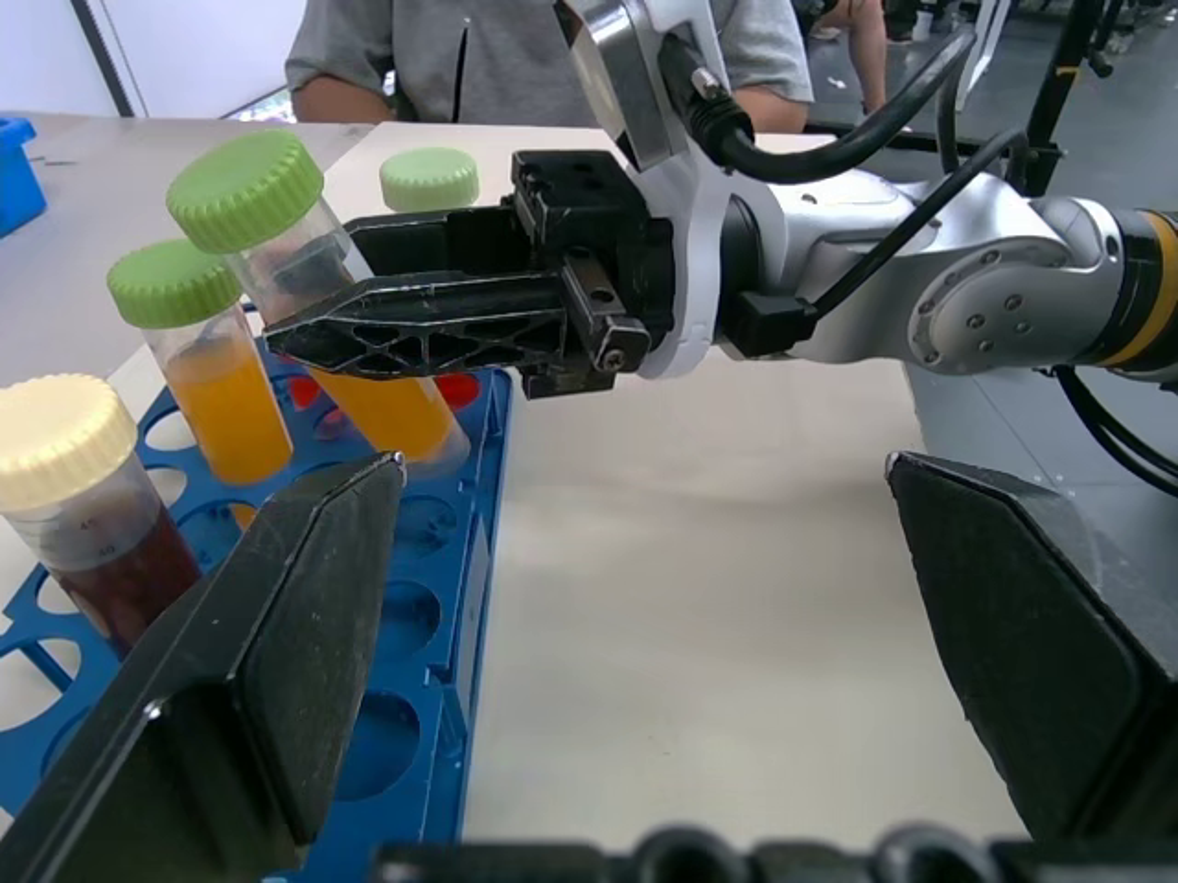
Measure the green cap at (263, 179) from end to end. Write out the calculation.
Actual span ≈ 3.3 cm
Opposite edges: (184, 231), (306, 152)
Apparent span = √((306 - 184)² + (231 - 152)²) = 145 px
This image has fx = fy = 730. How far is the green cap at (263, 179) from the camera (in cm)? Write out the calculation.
Distance from the camera = focal length · actual span / apparent span = 730 · 3.3 / 145 = 16.6 cm
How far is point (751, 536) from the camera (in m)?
0.27
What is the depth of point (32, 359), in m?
0.37
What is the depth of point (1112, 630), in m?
0.06
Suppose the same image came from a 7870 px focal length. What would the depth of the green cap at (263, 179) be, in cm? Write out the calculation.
Distance from the camera = focal length · actual span / apparent span = 7870 · 3.3 / 145 = 179.1 cm
